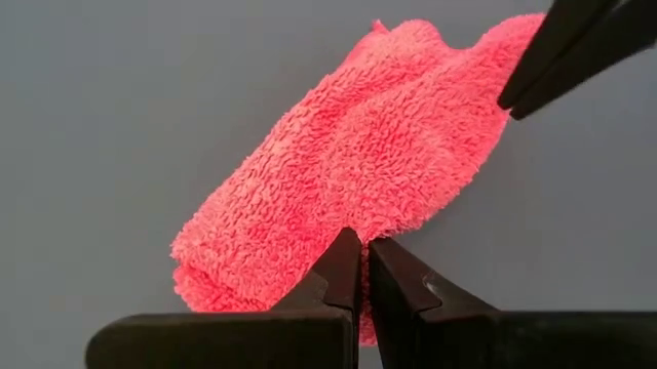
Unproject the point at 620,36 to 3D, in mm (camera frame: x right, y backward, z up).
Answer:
(69, -79, 36)

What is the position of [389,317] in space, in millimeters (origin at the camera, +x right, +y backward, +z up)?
(13, -75, -29)

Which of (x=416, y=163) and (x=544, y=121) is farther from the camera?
(x=544, y=121)

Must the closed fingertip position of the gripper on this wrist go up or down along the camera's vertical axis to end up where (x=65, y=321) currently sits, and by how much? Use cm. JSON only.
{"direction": "down", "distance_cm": 3.3}

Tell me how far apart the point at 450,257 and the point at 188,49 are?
0.167 meters

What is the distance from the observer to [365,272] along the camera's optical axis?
9.0cm

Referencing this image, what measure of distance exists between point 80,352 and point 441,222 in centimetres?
16.1

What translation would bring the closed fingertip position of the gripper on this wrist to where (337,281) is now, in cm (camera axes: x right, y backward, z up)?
(-0.9, 4.1, 0.0)

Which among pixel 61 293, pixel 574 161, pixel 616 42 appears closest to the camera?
pixel 616 42

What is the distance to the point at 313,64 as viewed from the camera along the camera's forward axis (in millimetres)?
177

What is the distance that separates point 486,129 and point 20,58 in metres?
0.205

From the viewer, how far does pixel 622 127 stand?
0.199m

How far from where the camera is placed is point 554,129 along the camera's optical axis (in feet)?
0.626

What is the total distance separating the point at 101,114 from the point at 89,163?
0.024 m

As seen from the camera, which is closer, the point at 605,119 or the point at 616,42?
the point at 616,42

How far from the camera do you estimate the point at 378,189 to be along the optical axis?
4.18 inches

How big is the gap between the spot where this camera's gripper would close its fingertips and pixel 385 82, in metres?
0.057

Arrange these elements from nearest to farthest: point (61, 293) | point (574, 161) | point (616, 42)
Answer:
point (616, 42), point (61, 293), point (574, 161)

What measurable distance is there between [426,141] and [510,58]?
1.49 inches

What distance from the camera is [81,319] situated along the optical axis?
0.128 meters

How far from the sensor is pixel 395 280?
0.230 feet

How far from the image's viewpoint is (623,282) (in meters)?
0.170

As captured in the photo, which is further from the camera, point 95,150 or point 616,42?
point 95,150

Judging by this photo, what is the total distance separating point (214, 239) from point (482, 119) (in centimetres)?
9.7

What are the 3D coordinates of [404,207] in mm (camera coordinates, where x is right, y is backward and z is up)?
(23, -104, -6)

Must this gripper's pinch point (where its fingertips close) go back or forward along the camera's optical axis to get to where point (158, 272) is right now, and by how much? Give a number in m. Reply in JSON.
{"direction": "forward", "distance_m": 0.028}

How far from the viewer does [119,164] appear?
0.147m
